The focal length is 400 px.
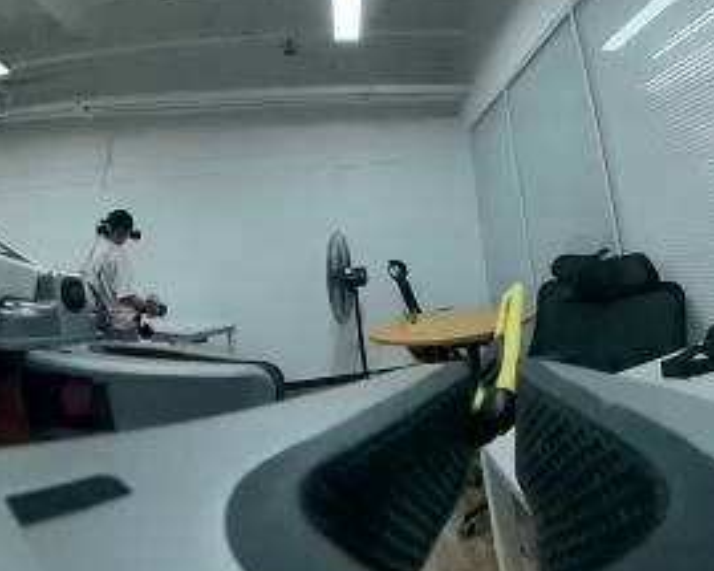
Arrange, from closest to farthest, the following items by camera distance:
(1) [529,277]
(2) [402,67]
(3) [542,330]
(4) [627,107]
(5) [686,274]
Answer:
(5) [686,274] → (4) [627,107] → (3) [542,330] → (1) [529,277] → (2) [402,67]

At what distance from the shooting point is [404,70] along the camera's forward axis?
3627 mm

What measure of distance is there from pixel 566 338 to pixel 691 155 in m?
0.886

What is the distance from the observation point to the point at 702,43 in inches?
32.71

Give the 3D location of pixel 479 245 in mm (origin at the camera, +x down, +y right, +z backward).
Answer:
(-354, 1145, -3727)

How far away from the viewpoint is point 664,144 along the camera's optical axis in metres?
1.149

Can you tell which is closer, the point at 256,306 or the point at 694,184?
the point at 694,184

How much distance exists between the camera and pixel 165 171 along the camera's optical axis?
157.80 inches

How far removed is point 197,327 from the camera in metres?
3.478

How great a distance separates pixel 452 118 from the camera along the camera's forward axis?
3.717 m

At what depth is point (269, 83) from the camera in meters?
3.761

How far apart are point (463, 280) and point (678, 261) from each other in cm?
254.8

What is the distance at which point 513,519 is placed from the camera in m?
0.929

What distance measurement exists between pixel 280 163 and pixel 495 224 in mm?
2140

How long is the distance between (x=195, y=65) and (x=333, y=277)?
2.613 metres

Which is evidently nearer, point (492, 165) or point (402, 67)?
point (492, 165)

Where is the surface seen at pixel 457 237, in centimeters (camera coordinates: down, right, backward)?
(-43.5, 94.1, -375.0)

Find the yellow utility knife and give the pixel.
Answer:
(502, 341)
